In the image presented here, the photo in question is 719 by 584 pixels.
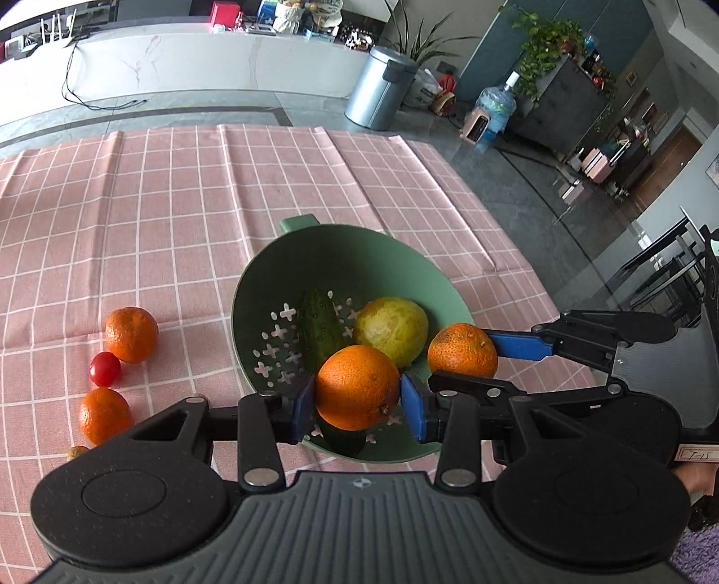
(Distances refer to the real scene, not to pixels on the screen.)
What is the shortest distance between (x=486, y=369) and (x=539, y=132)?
3083 millimetres

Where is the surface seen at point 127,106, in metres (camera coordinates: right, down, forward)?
(-1.009, -0.836, 0.998)

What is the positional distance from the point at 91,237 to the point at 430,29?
2168 mm

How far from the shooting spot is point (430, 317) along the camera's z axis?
30.9 centimetres

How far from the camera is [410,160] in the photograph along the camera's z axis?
0.576m

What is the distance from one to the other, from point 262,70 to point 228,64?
0.175 meters

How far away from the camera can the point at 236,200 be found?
361 millimetres

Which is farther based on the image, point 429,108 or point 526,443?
point 429,108

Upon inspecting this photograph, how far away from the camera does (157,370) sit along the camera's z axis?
231mm

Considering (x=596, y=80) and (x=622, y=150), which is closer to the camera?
(x=596, y=80)

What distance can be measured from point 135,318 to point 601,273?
7.649 feet

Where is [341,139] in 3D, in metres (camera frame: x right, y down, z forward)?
(-0.034, -0.277, 0.530)

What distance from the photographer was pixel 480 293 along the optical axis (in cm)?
42.7

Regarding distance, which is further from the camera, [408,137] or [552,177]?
[552,177]

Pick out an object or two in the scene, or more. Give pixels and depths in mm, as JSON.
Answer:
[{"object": "cucumber", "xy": [316, 320], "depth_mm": 272}, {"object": "yellow fruit", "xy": [391, 324], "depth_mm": 271}, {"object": "green colander", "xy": [385, 266], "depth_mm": 309}, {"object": "pink-checked desk", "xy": [180, 201], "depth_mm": 332}]

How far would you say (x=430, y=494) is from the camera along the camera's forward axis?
0.055 meters

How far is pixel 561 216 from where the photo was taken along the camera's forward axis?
6.389 feet

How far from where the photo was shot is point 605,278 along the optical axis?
1745 millimetres
